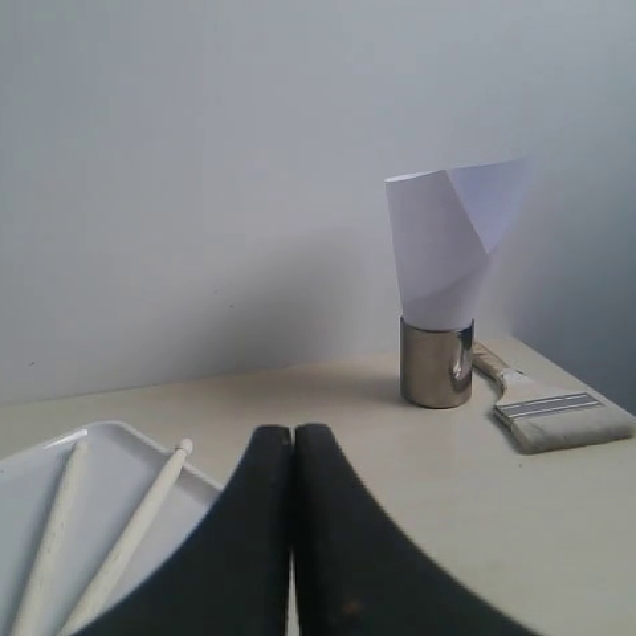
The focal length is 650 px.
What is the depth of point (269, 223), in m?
0.67
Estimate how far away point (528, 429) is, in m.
0.56
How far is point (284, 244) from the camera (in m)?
0.68
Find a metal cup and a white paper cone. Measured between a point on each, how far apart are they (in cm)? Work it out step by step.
Metal cup: pixel (437, 361), depth ~ 60.6 cm
White paper cone: pixel (448, 244), depth ~ 54.0 cm
Difference in the image plane ~ 10.3 cm
Depth difference = 60.6 - 54.0 = 6.6 cm
Distance = sqrt(difference in the image plane**2 + depth difference**2) = sqrt(10.3**2 + 6.6**2) = 12.2 cm
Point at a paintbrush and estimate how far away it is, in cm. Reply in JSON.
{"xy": [547, 411], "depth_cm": 58.3}
